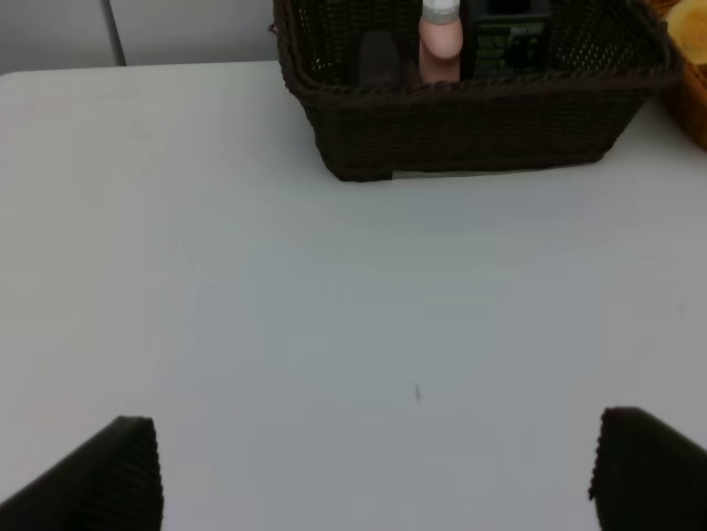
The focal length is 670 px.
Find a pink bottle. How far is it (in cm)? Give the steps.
Pixel: (440, 24)
Edges: (420, 41), (462, 41)
Span in pixels = 462 - 420 = 42 px
Physical span: about 3.2 cm
Distance from the camera = focal length * physical span / span in pixels = 670 * 3.2 / 42 = 51.0 cm
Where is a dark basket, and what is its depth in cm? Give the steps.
Pixel: (560, 116)
Edges: (291, 90), (657, 90)
Span in pixels = 657 - 291 = 366 px
Physical span: about 26.7 cm
Distance from the camera = focal length * physical span / span in pixels = 670 * 26.7 / 366 = 48.9 cm
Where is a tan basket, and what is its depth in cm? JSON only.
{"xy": [686, 99], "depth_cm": 58.9}
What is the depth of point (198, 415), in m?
0.412
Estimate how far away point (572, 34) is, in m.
0.621
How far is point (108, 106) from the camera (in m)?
0.608
